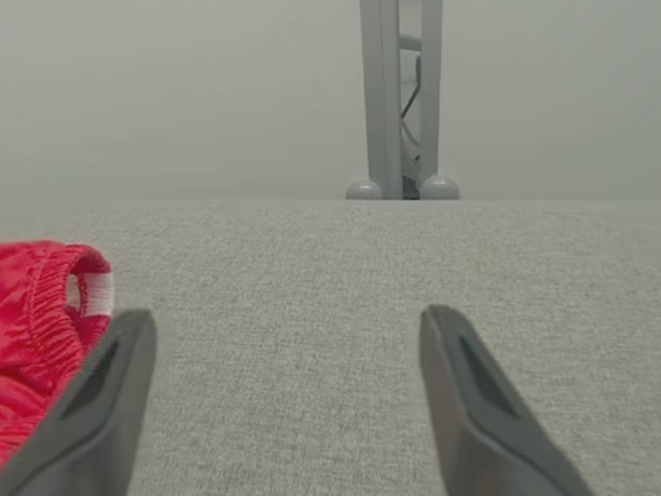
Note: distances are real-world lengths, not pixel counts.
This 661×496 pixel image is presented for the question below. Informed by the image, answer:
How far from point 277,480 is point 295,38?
1.632 ft

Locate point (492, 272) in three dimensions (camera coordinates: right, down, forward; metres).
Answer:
(0.071, 0.011, 0.298)

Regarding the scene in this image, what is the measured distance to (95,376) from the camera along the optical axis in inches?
3.39

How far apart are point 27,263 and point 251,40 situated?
1.409 feet

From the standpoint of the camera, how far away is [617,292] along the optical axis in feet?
0.912

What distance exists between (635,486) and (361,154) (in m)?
0.510

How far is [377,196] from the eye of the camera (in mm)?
685

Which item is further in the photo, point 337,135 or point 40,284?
point 337,135

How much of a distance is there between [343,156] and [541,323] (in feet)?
1.429

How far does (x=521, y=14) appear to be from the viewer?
0.589 m

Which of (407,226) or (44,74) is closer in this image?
(407,226)

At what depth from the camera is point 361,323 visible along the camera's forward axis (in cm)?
26.5

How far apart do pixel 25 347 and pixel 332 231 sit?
0.175m

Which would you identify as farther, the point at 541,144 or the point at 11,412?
the point at 541,144

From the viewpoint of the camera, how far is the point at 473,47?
0.610 m

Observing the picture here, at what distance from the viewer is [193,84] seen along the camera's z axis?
2.123 feet

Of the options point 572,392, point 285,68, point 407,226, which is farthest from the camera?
point 285,68

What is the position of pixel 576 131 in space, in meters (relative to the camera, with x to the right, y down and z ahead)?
(0.228, -0.108, 0.635)

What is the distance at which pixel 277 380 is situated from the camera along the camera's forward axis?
0.770ft

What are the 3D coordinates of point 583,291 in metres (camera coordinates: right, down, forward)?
(0.104, 0.018, 0.279)

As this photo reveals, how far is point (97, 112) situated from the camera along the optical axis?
0.672 metres

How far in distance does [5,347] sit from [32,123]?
0.545 metres

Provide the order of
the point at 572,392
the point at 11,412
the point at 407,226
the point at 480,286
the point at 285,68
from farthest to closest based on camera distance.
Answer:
1. the point at 285,68
2. the point at 407,226
3. the point at 480,286
4. the point at 572,392
5. the point at 11,412
